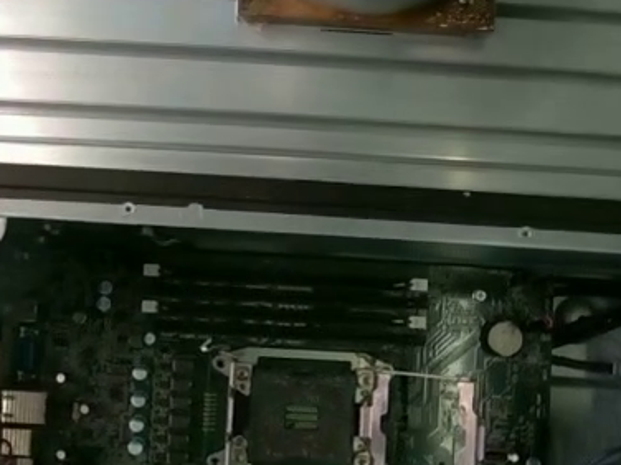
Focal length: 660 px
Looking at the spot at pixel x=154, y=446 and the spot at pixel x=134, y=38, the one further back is the spot at pixel x=134, y=38.
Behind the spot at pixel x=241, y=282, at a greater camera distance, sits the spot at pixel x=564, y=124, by 6 cm.
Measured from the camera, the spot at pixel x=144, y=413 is 35 cm away.
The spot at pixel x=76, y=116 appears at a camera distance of 39 cm.
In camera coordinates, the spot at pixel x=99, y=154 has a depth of 39 cm.
